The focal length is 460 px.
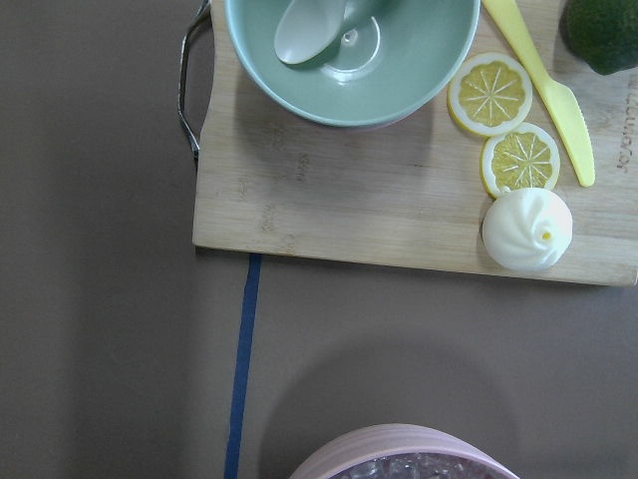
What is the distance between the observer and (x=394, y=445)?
27.0cm

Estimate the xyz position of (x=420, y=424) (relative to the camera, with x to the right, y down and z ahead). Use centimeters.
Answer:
(7.7, 14.2, 34.9)

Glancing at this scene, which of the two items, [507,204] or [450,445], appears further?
[507,204]

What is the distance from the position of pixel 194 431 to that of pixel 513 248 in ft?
0.859

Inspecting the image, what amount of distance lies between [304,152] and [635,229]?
252 mm

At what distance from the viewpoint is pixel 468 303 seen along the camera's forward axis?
34.5cm

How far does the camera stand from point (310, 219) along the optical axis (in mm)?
324

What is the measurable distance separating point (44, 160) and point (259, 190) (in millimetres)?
152

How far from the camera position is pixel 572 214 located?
0.337m

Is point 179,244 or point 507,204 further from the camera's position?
point 179,244

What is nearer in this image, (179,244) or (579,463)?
(179,244)

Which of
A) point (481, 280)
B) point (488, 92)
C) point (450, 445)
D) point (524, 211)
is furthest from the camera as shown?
point (481, 280)

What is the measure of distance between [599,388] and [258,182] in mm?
304

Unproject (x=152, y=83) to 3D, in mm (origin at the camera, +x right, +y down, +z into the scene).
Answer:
(-117, -108, 321)

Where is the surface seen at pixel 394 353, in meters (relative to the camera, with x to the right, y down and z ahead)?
(0.056, 0.087, 0.344)

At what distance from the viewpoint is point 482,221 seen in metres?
0.330

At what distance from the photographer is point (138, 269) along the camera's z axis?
0.330 meters

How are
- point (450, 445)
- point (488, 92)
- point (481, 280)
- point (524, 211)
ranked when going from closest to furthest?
point (450, 445), point (524, 211), point (488, 92), point (481, 280)

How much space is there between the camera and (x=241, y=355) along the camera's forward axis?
0.338 metres

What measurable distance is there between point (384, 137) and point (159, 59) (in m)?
0.166

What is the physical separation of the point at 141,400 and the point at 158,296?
0.078 metres

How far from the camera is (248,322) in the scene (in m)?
0.336

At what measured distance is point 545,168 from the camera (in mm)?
329
